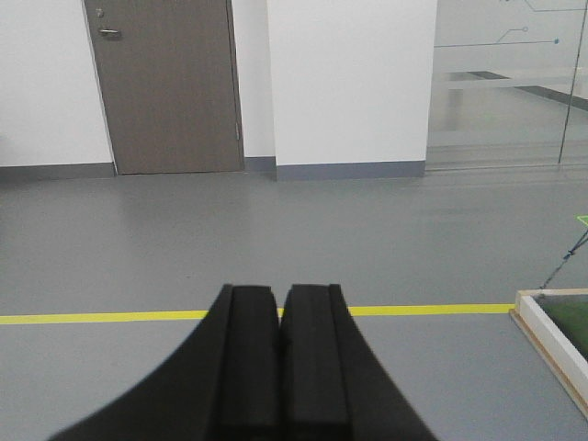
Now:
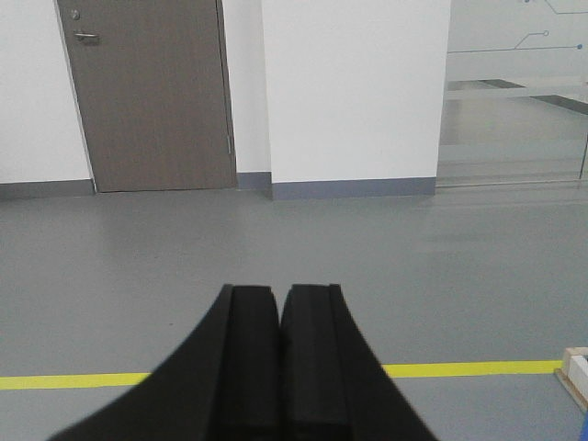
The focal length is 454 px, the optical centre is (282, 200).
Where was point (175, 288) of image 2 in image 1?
[190, 251]
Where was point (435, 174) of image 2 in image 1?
[424, 157]
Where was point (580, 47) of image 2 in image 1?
[557, 41]
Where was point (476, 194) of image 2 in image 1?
[462, 176]
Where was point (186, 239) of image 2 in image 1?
[199, 213]
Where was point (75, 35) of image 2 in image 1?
[100, 31]
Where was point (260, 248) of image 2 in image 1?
[265, 220]
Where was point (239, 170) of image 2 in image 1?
[246, 154]
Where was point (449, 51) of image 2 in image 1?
[438, 46]
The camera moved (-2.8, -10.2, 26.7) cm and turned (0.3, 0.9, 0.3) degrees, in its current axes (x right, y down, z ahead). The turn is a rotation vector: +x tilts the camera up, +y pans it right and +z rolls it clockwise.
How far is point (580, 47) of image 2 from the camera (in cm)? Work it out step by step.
In image 1: (557, 41)
Lens distortion: small
Corrected for the turn = (557, 41) rotated by (-0.3, -0.9, -0.3) degrees = (546, 44)
Disparity in x = 546 - 580 = -34 px
Pixels from centre = 546 - 282 = 264 px
Depth = (focal length * move right - pixels from centre * move ahead) / disparity = (454 * (-2.8) - 264 * 26.7) / (-34) = (-1271.2 - 7048.8) / (-34) = -8320 / (-34) = 244.7 cm
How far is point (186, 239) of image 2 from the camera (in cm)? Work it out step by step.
In image 1: (199, 213)
Lens distortion: small
Corrected for the turn = (199, 213) rotated by (-0.3, -0.9, -0.3) degrees = (192, 216)
Disparity in y = 216 - 239 = -23 px
Pixels from centre = 216 - 200 = 16 px
Depth = (focal length * move down - pixels from centre * move ahead) / disparity = (454 * (-10.2) - 16 * 26.7) / (-23) = (-4630.8 - 427.2) / (-23) = -5058 / (-23) = 219.9 cm
